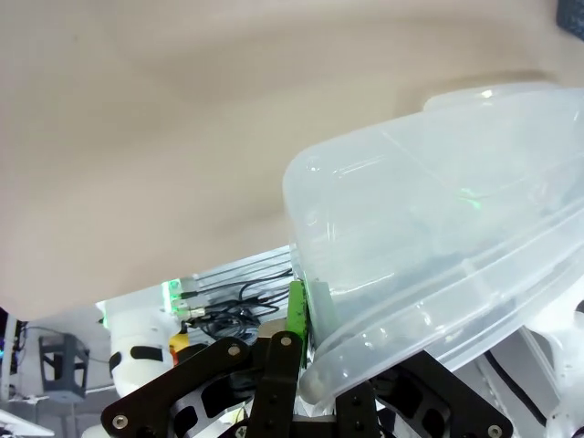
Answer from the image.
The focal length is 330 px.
Q: How much distance separates the camera from point (97, 22) (millimetres)?
A: 196 mm
Q: So how far away from us is point (135, 241) in this picture (millimetres)?
A: 370 mm
Q: What's the camera depth reading for point (161, 329) (millimetres)?
A: 538 mm
Q: Camera-wise, point (82, 382) or point (179, 311), which is closer?
A: point (179, 311)
Q: How far away does point (184, 265) sit from the point where this was shot (millimetres)?
A: 427 mm
Q: What's the distance to point (272, 15) from the camera position (millimetres)?
A: 243 mm
Q: How much is the distance from point (161, 329) to point (82, 382) (millimetres)?
A: 2098 mm
Q: What distance separates point (184, 265) from point (135, 241) (millimetres)?
A: 80 mm
